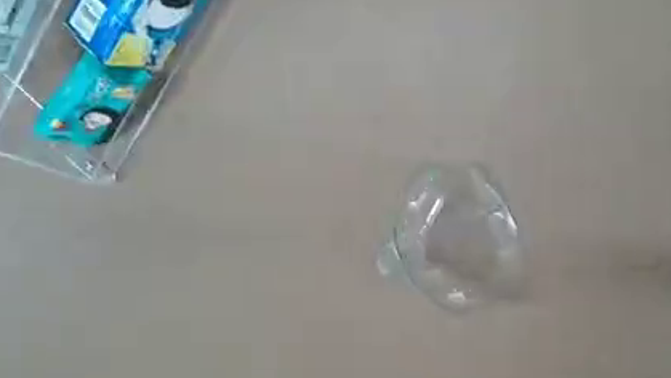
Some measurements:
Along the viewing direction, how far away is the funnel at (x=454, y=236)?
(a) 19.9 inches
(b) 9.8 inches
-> a
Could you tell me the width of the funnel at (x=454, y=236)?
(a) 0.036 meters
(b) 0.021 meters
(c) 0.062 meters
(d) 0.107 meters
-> d
